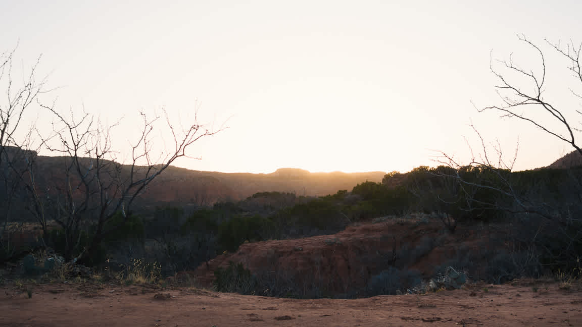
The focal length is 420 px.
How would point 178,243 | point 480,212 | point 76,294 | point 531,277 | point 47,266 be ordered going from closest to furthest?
point 76,294 < point 47,266 < point 531,277 < point 480,212 < point 178,243

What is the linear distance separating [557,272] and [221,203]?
93.5 feet

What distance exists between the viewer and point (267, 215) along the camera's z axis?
28.9 meters

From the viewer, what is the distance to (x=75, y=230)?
330 inches

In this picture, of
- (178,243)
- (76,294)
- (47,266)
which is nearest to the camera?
(76,294)

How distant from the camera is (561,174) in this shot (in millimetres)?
22781

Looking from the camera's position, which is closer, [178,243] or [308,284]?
[308,284]

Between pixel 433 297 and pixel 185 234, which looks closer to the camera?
pixel 433 297

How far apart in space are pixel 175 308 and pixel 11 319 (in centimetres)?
183

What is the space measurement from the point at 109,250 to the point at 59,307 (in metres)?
14.7

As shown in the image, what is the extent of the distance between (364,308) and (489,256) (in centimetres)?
794

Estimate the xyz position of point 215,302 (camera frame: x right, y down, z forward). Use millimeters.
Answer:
(-1118, 2067, 6242)

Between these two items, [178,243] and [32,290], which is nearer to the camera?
[32,290]

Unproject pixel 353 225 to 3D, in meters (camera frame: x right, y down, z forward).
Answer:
(3.02, 2.99, 20.23)

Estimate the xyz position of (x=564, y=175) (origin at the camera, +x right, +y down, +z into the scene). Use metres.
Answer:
(14.23, 0.62, 21.83)

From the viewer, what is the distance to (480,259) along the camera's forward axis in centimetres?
1247

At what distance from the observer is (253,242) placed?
17453mm

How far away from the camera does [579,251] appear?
985 centimetres

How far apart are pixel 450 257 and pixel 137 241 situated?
14.0 metres

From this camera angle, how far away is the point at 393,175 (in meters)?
34.8

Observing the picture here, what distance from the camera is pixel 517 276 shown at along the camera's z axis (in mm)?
9719

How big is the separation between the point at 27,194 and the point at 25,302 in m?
3.71

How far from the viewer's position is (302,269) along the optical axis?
14.6m
